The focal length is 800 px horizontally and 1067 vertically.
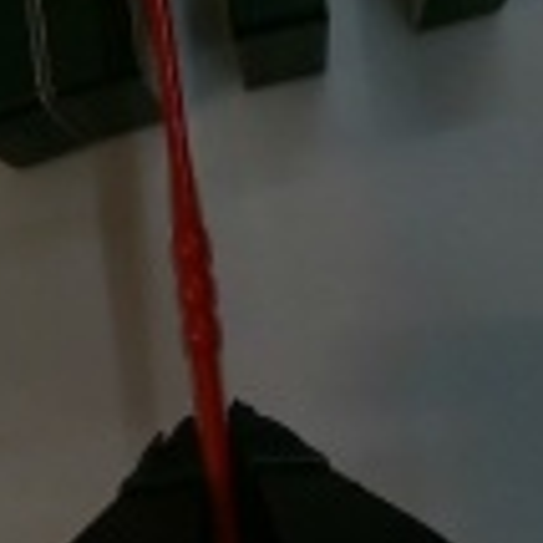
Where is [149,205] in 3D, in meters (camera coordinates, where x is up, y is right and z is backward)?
(0.014, -0.034, -0.219)

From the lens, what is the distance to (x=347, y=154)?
0.215m

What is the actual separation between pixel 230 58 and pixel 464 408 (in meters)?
0.093

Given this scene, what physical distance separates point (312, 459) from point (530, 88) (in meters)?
0.129

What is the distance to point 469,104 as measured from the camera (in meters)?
0.212

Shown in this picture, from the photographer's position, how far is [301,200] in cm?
21.5

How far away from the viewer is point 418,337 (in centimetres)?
20.8

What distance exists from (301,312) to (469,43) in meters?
0.067

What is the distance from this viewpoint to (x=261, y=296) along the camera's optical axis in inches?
8.40

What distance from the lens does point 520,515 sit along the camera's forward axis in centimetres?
20.2

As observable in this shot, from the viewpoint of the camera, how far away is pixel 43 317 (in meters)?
0.220

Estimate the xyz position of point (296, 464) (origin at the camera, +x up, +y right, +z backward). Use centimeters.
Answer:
(-2.0, 0.3, -10.8)

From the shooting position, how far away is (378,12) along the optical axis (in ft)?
0.712

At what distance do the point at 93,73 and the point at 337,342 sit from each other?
8.1 cm

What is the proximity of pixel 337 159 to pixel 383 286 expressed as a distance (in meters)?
0.028

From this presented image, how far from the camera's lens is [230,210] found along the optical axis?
0.216m

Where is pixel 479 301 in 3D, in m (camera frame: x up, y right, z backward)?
(-0.006, 0.052, -0.207)

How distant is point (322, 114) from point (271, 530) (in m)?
0.134
